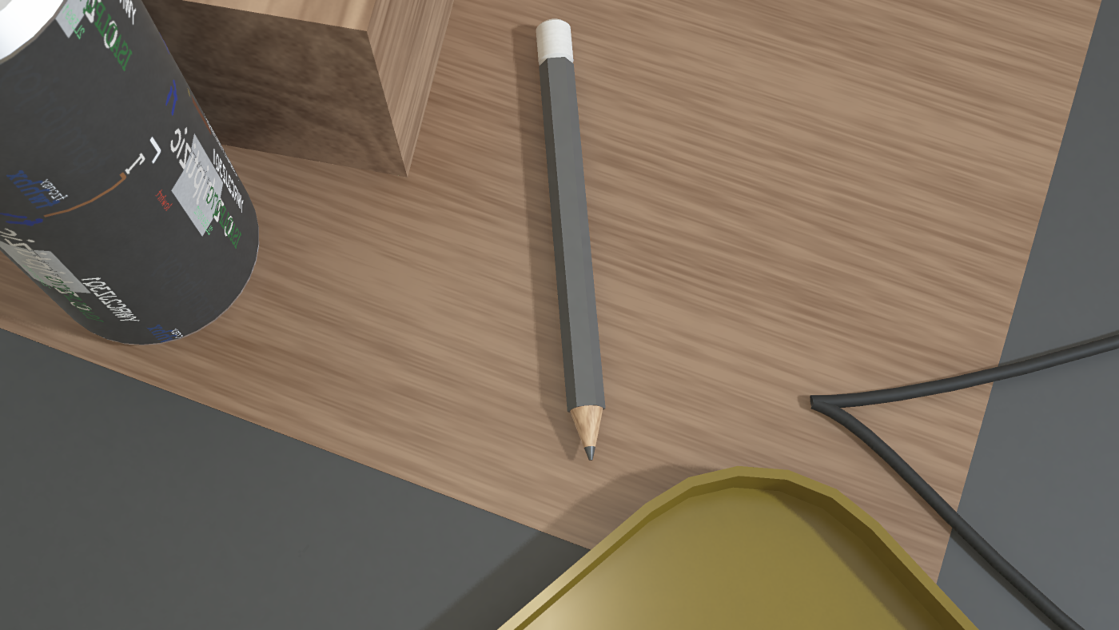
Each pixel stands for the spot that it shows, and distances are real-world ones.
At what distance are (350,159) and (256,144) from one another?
0.082 ft

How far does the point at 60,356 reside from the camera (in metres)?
0.332

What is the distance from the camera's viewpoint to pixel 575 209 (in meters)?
0.334

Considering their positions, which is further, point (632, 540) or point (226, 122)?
point (226, 122)

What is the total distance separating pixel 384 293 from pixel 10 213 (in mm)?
103

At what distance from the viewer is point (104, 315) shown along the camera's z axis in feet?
1.011

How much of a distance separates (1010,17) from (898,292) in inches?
3.42

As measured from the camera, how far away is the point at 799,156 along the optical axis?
34.7cm

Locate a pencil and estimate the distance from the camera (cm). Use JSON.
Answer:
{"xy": [571, 232], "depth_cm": 33.2}

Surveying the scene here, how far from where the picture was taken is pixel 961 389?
326 millimetres

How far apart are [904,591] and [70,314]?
8.09 inches

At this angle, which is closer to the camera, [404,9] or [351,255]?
[404,9]

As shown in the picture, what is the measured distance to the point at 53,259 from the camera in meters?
0.276

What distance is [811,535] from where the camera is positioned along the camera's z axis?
31.1cm

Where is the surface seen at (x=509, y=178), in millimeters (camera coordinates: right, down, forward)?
(-13, -35, 347)

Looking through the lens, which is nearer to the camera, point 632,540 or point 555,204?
point 632,540

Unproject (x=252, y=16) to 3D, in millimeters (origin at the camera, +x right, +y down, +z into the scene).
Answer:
(-65, -63, 285)

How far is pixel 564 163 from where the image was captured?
338 millimetres
